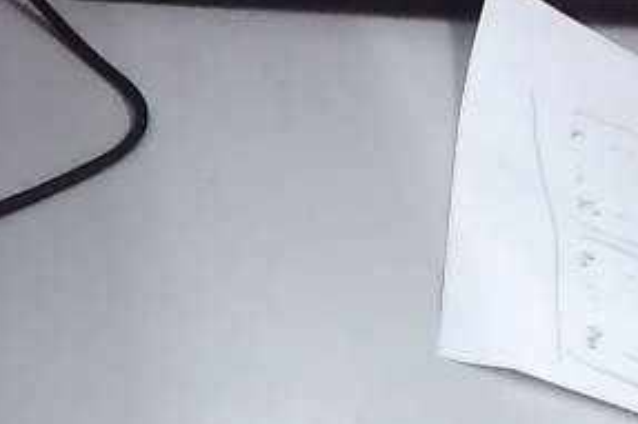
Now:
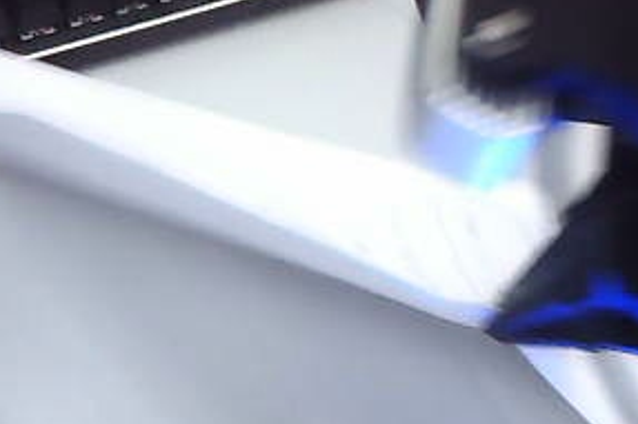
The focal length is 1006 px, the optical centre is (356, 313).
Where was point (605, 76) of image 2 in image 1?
moved
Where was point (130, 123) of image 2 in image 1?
[601, 70]
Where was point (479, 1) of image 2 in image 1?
out of view
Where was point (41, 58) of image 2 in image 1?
out of view
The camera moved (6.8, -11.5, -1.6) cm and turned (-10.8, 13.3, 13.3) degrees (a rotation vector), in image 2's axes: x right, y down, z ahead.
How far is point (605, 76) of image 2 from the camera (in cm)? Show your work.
Same point in image 1: it moved, so can't triangulate
Estimated depth ≈ 19.5 cm
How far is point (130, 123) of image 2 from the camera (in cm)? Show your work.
Same point in image 1: (601, 70)
Lens distortion: small
Corrected for the turn = (601, 70) rotated by (10.8, -13.3, -13.3) degrees = (285, -160)
Parallax in y = -160 - 123 = -283 px
Pixels from centre = -160 - 313 = -473 px
Depth = (focal length · move down - pixels from centre · move ahead) / parallax = (1006 · (-11.5) - (-473) · (-1.6)) / (-283) = (-11569 - 756.8) / (-283) = -12325.8 / (-283) = 43.6 cm
